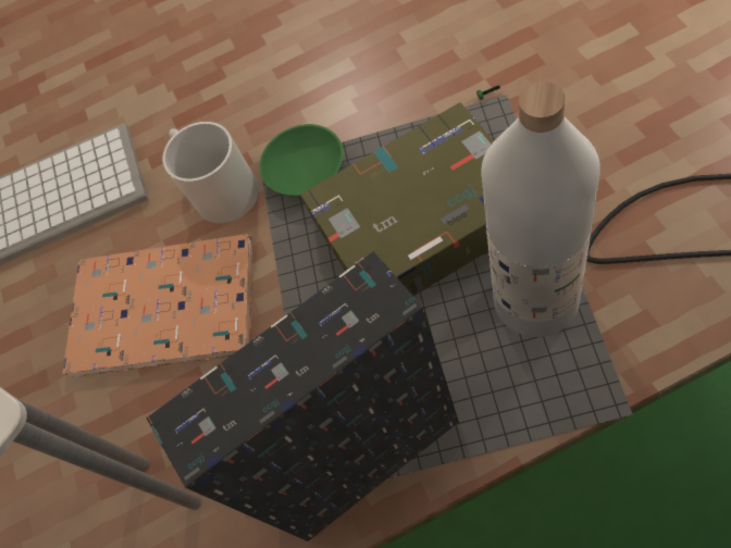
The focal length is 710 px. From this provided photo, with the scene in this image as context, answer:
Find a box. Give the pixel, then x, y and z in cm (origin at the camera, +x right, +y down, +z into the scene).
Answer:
[313,406], at (-3.3, 8.6, 46.1)

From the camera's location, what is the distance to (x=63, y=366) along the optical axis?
80.0 centimetres

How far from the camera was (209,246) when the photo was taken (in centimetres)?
83.5

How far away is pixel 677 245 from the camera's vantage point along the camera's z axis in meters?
0.734

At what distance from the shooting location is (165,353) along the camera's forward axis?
78.2cm

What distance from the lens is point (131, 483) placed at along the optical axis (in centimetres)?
59.3

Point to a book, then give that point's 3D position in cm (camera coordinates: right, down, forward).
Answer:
[160,307], at (-23.1, 3.7, 81.0)

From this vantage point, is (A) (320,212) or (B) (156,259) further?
(B) (156,259)

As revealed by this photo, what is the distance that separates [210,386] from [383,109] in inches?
20.90

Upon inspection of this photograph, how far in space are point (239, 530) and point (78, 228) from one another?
1.431 feet

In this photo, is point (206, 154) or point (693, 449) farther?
point (693, 449)

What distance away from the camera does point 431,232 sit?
73.1cm

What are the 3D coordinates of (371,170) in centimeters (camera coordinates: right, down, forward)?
(0.7, -11.4, 78.1)

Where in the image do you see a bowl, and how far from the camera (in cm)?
[300, 159], 87.8 cm

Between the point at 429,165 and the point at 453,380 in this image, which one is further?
the point at 429,165

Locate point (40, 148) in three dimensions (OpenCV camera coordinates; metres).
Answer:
(-0.440, -0.170, 0.982)

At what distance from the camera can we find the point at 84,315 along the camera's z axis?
82.6 cm

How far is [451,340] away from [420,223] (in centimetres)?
12.6

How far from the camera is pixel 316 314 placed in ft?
1.534

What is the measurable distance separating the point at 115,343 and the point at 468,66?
1.768 ft
